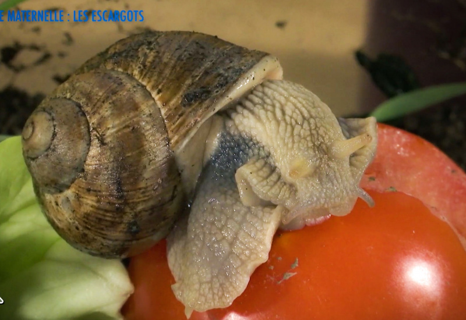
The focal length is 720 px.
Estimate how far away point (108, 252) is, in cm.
11.6
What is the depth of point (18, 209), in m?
0.136
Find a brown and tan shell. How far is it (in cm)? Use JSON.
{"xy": [133, 136], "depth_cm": 10.8}
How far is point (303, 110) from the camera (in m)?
0.114
